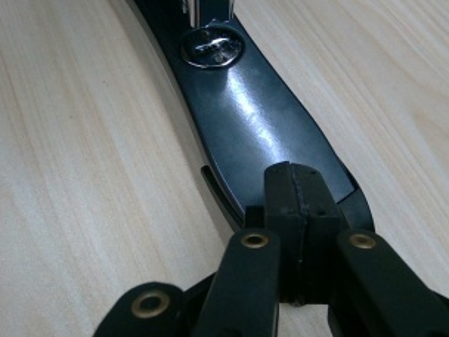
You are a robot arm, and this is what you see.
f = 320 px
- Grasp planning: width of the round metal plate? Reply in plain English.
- Approximately 0.026 meters.
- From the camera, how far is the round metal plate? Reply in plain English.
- Depth: 0.136 meters.
